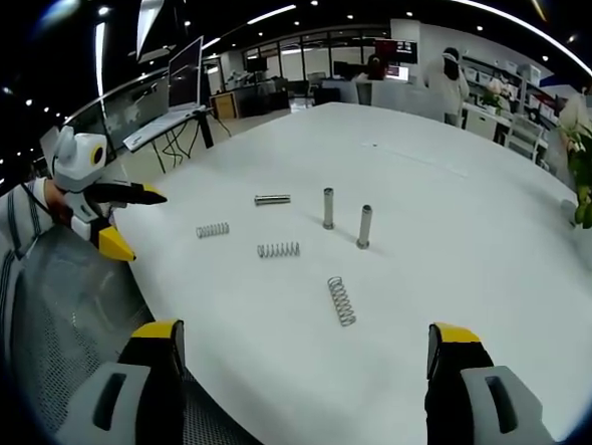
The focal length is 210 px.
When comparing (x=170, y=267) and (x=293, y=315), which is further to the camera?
(x=170, y=267)

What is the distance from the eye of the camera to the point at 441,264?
22.0 centimetres

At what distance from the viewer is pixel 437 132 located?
2.090ft

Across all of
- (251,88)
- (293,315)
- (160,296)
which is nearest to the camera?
(293,315)

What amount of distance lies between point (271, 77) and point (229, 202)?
5.65m

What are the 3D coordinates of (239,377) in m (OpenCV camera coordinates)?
(-0.054, 0.142, 0.154)

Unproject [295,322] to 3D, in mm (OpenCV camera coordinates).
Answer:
(-1, 99, 195)

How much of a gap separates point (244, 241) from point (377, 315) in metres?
0.20

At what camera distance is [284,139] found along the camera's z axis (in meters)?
0.61

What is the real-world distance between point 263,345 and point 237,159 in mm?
469

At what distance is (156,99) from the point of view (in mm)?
3869

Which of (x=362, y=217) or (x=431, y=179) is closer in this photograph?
(x=362, y=217)

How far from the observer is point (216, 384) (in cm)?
14.7

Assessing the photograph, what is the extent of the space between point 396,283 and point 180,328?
0.702 feet

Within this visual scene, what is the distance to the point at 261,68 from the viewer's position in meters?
4.04

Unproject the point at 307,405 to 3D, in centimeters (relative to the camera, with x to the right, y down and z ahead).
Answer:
(0.8, 15.3, 13.0)

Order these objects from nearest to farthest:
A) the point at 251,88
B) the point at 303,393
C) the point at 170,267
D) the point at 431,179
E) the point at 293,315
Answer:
the point at 303,393
the point at 293,315
the point at 170,267
the point at 431,179
the point at 251,88

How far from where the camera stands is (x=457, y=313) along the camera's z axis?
0.17 metres

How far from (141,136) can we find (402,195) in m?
0.73

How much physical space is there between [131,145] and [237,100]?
455.7 cm

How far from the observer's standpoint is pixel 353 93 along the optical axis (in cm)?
378.1

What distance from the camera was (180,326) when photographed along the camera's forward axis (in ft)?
0.28

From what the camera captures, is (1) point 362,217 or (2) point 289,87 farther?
(2) point 289,87
